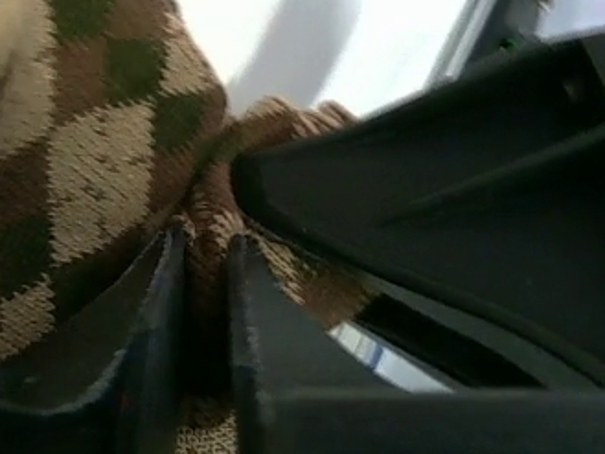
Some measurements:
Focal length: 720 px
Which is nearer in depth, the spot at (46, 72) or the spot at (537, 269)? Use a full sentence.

Checking the spot at (46, 72) against the spot at (537, 269), the one with less depth is the spot at (46, 72).

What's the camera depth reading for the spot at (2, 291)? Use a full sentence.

The image puts the spot at (2, 291) at a depth of 11.3cm.

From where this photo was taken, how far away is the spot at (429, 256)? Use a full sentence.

From the lens, the spot at (429, 256) is about 13.8cm away.

